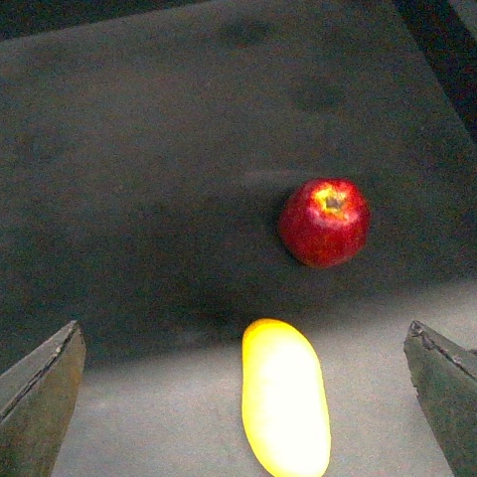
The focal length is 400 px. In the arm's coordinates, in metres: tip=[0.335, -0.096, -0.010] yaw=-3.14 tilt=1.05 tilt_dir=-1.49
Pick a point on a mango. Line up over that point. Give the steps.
Mango: at (285, 397)
Spot straight below the gripper: (251, 419)
Error right in the picture ≈ 0.025 m
Error up in the picture ≈ 0.013 m
Picture right, in the arm's axes = (cos(yaw), sin(yaw)) = (cos(-3.14), sin(-3.14)) = (-1.000, -0.002)
Picture up, in the arm's axes = (-sin(yaw), cos(yaw)) = (0.002, -1.000)
Move = error right × picture right + error up × picture up = 0.025 × (-1.000, -0.002) + 0.013 × (0.002, -1.000) = (-0.025, -0.013) m
Goal = tip + move = (0.335, -0.096) + (-0.025, -0.013) = (0.310, -0.109) m
Distance to move = √((-0.025)² + (-0.013)²) = 0.028 m
Already lined up (within 0.02 m)? 0.028 ≥ 0.02, so no
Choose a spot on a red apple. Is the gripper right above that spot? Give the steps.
Red apple: at (325, 221)
Spot straight below the gripper: (251, 419)
Error right in the picture ≈ 0.064 m
Error up in the picture ≈ 0.137 m
Picture right, in the arm's axes = (cos(yaw), sin(yaw)) = (cos(-3.14), sin(-3.14)) = (-1.000, -0.002)
Picture up, in the arm's axes = (-sin(yaw), cos(yaw)) = (0.002, -1.000)
Move = error right × picture right + error up × picture up = 0.064 × (-1.000, -0.002) + 0.137 × (0.002, -1.000) = (-0.064, -0.137) m
Goal = tip + move = (0.335, -0.096) + (-0.064, -0.137) = (0.271, -0.233) m
Distance to move = √((-0.064)² + (-0.137)²) = 0.151 m
Lined up (within 0.02 m)? 0.151 ≥ 0.02, so no
